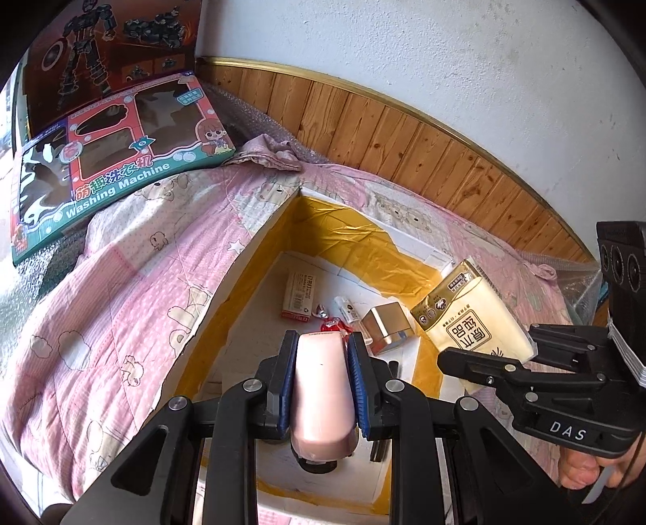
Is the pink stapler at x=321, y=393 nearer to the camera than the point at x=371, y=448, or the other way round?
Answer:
the pink stapler at x=321, y=393
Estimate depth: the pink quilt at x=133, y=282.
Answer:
approximately 10.6 inches
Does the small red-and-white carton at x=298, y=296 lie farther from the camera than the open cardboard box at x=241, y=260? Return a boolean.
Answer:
true
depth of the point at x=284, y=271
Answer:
approximately 13.7 inches
